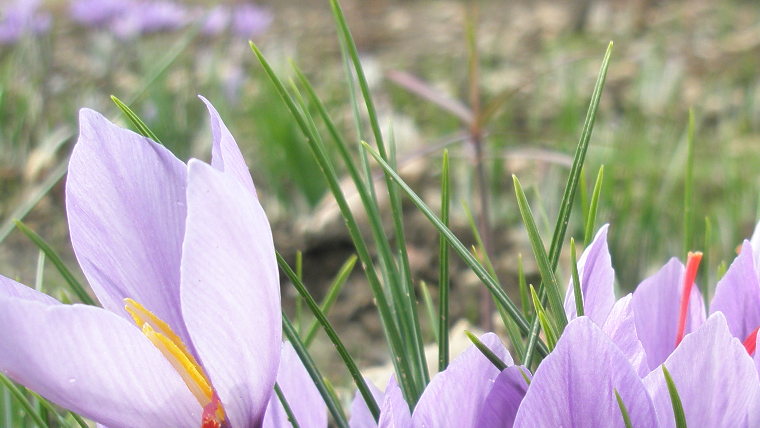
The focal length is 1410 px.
The estimated width of the yellow stamen at (x=178, y=358) is 0.3 centimetres.
The overall length of the yellow stamen at (x=178, y=358) works out to 2.2 centimetres.
The distance from the camera to the yellow stamen at (x=178, y=358) is 19.6 centimetres.
